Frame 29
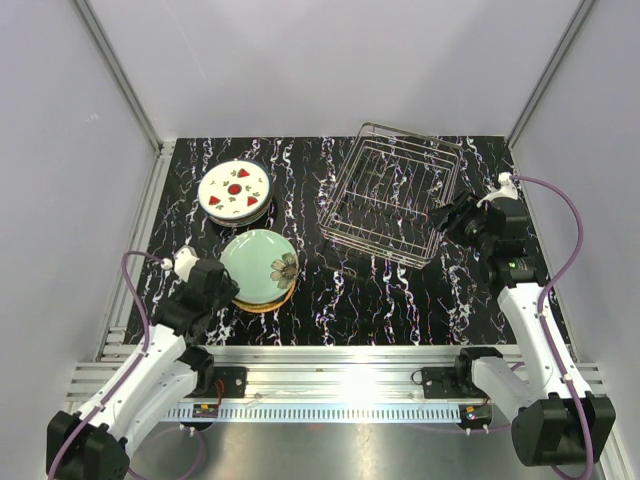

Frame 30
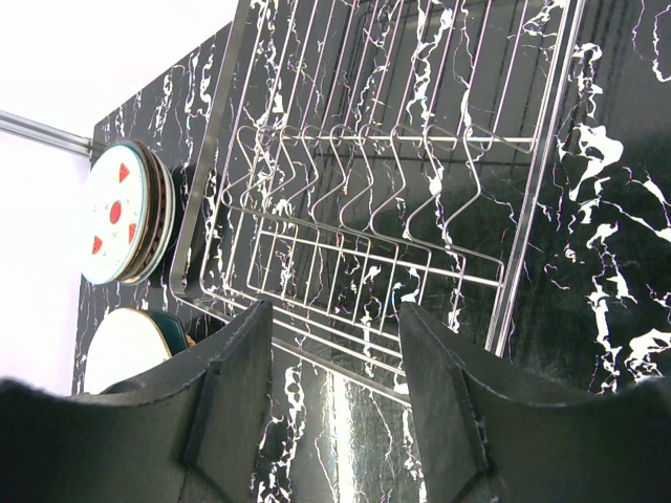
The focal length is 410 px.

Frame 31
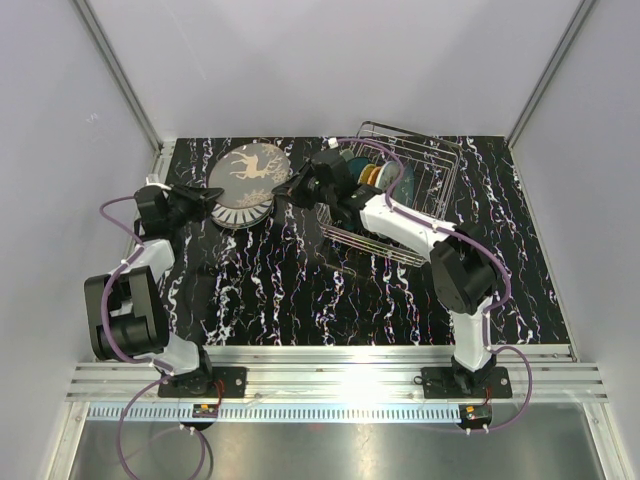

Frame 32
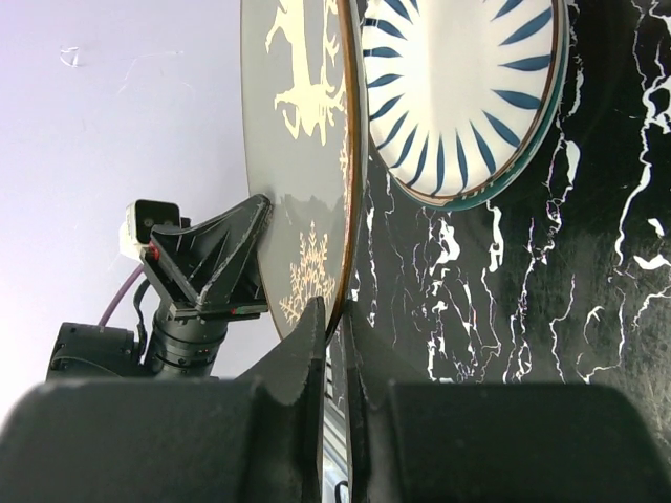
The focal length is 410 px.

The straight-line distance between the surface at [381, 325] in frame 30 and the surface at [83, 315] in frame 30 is sixty-three centimetres.
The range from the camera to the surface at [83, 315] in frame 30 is seventy-five centimetres.
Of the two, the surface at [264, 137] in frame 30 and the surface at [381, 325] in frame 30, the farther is the surface at [264, 137] in frame 30.
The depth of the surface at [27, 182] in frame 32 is forty-seven centimetres.
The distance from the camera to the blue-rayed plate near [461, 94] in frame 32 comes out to thirty-one centimetres.
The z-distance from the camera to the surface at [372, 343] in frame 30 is thirty-eight centimetres.
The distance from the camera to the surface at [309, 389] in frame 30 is forty-two centimetres.
